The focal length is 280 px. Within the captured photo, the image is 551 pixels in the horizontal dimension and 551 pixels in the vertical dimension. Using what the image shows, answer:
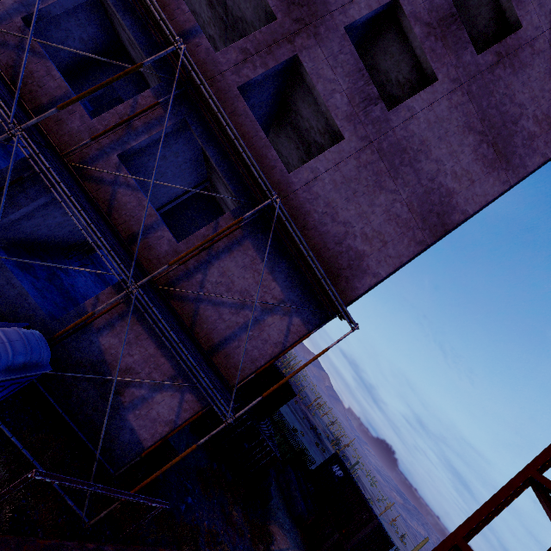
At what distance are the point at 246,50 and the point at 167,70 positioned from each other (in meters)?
2.40

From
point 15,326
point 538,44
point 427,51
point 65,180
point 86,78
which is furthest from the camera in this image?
point 86,78

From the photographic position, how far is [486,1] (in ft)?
34.8

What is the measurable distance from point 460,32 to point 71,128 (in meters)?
12.7

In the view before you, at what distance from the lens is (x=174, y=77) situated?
7.87m

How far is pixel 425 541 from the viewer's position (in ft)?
110

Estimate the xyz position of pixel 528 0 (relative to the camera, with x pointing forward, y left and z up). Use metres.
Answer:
(9.80, -8.99, 9.79)

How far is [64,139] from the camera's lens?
24.5 ft

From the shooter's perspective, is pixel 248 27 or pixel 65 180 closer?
pixel 65 180

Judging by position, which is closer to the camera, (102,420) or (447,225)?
(102,420)

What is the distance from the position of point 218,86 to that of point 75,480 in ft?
32.8

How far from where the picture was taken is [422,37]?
9.16 metres

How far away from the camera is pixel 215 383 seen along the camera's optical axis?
288 inches

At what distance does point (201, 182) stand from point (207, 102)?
880 centimetres

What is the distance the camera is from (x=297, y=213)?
869cm

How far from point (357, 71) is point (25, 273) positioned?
12976mm

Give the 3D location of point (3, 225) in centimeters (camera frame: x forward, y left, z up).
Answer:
(754, 743, 138)

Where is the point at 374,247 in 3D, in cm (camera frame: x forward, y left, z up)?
(920, -329, 93)

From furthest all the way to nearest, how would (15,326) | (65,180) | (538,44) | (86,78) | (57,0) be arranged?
1. (86,78)
2. (538,44)
3. (57,0)
4. (65,180)
5. (15,326)

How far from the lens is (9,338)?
495cm

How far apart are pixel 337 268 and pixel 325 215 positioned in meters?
1.74

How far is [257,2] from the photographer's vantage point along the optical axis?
9.39 metres
